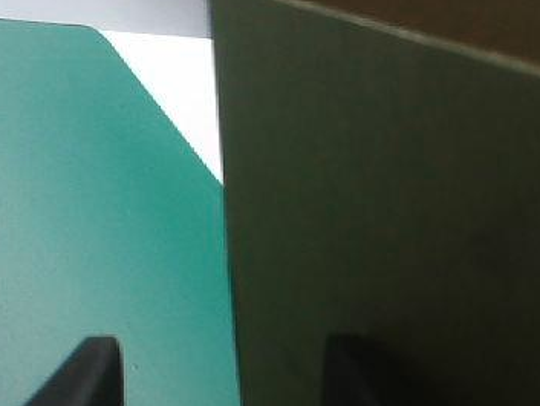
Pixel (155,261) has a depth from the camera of 682 millimetres.
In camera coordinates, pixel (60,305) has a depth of 562 millimetres.
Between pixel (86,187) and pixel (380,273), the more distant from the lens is pixel (86,187).
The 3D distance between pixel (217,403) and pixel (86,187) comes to 223 millimetres.
